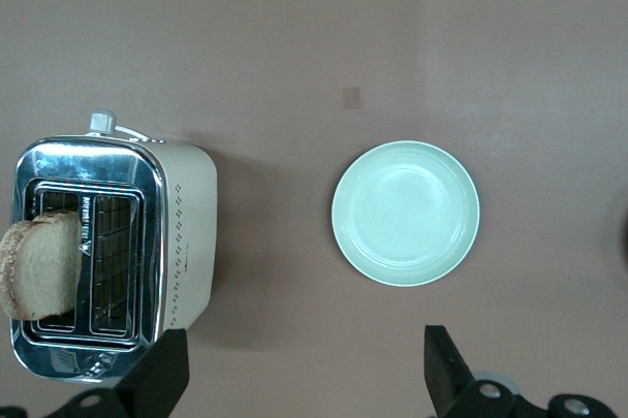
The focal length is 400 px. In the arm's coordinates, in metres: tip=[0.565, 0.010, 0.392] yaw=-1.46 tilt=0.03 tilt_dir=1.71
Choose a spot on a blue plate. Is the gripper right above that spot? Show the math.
Blue plate: at (405, 211)
Going straight down, the gripper lands at: (334, 206)
Error right in the picture ≈ 0.098 m
Error up in the picture ≈ -0.010 m
Picture right, in the arm's axes = (cos(yaw), sin(yaw)) = (cos(-1.46), sin(-1.46)) = (0.111, -0.994)
Picture up, in the arm's axes = (-sin(yaw), cos(yaw)) = (0.994, 0.111)
Move = error right × picture right + error up × picture up = 0.098 × (0.111, -0.994) + (-0.010) × (0.994, 0.111) = (0.001, -0.099) m
New position = tip + move = (0.565, 0.010) + (0.001, -0.099) = (0.566, -0.089) m
Distance to move = √(0.001² + (-0.099)²) = 0.099 m
Lined up (within 0.02 m)? 0.099 ≥ 0.02, so no
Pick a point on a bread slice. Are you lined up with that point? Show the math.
Bread slice: at (39, 255)
Going straight down, the gripper lands at: (334, 206)
Error right in the picture ≈ -0.265 m
Error up in the picture ≈ -0.016 m
Picture right, in the arm's axes = (cos(yaw), sin(yaw)) = (cos(-1.46), sin(-1.46)) = (0.111, -0.994)
Picture up, in the arm's axes = (-sin(yaw), cos(yaw)) = (0.994, 0.111)
Move = error right × picture right + error up × picture up = -0.265 × (0.111, -0.994) + (-0.016) × (0.994, 0.111) = (-0.045, 0.262) m
New position = tip + move = (0.565, 0.010) + (-0.045, 0.262) = (0.520, 0.272) m
Distance to move = √((-0.045)² + 0.262²) = 0.266 m
Lined up (within 0.02 m)? 0.266 ≥ 0.02, so no
